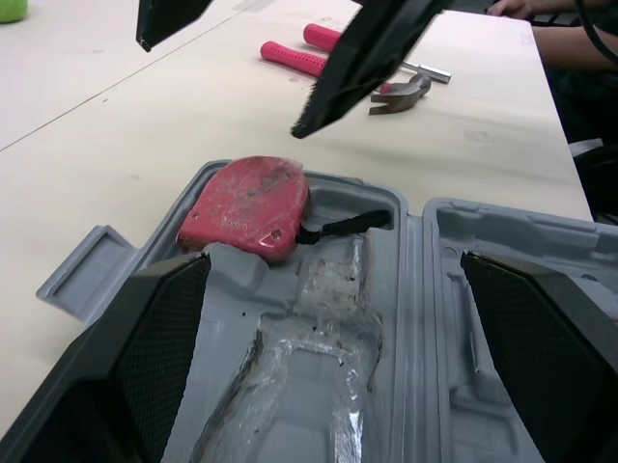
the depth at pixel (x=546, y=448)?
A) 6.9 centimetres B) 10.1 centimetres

A

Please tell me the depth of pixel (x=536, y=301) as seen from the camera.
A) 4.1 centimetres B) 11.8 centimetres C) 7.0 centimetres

C

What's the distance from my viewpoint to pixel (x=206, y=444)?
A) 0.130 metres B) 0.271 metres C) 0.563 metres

A

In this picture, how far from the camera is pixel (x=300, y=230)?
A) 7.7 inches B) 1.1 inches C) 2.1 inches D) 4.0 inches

A

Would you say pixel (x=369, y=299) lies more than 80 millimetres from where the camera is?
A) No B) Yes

B

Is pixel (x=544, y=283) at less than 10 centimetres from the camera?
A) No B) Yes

B

